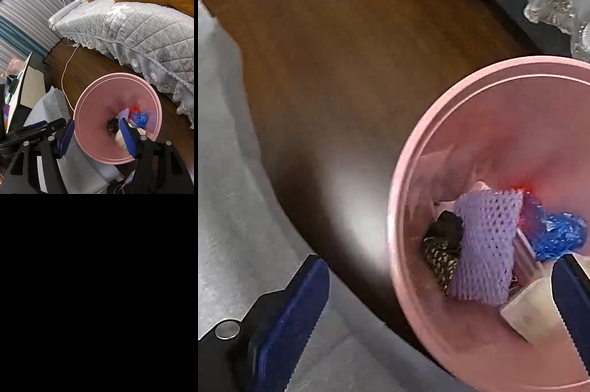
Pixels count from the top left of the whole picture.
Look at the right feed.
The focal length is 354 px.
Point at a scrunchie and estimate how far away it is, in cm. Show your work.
Location: (441, 243)
Edges: (421, 244), (459, 254)
Size in pixels = sqrt((459 - 421)**2 + (254 - 244)**2) = 39 px
Actual size ~ 4.5 cm
Depth = focal length * actual size / size in pixels = 354 * 4.5 / 39 = 40.8 cm
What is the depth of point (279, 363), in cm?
6.9
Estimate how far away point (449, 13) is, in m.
0.579
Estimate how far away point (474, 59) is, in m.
0.561
